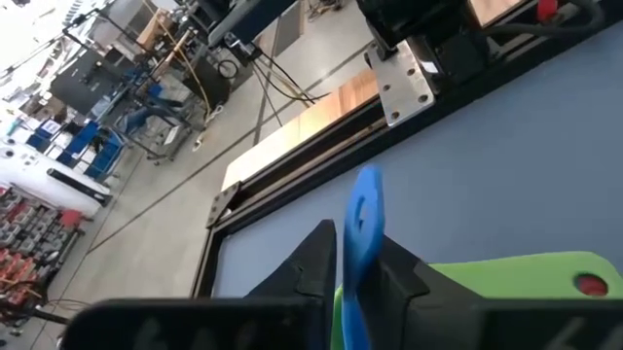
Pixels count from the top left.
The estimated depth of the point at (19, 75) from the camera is 4.37 m.
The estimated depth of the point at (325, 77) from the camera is 2.72 m.
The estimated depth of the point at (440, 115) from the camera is 0.30 m.
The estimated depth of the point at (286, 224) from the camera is 0.37 m.
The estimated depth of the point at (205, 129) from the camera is 3.99 m.
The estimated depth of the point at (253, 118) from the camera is 3.15 m.
